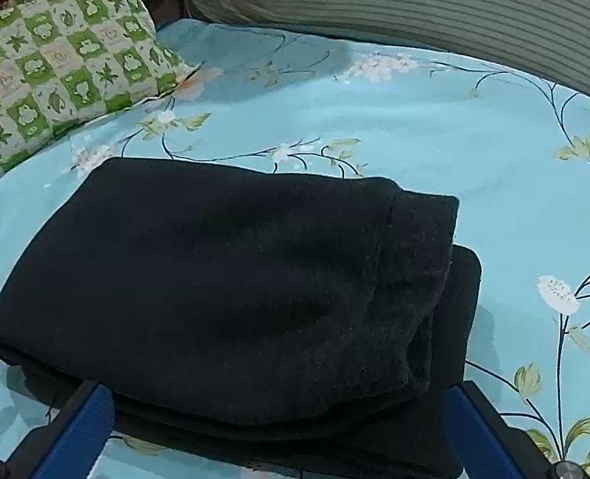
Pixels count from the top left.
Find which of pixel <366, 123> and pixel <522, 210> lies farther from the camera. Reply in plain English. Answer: My answer is pixel <366, 123>.
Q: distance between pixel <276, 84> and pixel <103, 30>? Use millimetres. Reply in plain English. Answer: Roughly 220 millimeters in a straight line.
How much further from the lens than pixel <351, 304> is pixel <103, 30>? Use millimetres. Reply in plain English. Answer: My estimate is 250 millimeters.
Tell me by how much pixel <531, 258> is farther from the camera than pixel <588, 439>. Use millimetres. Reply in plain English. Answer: Estimated 84 millimeters.
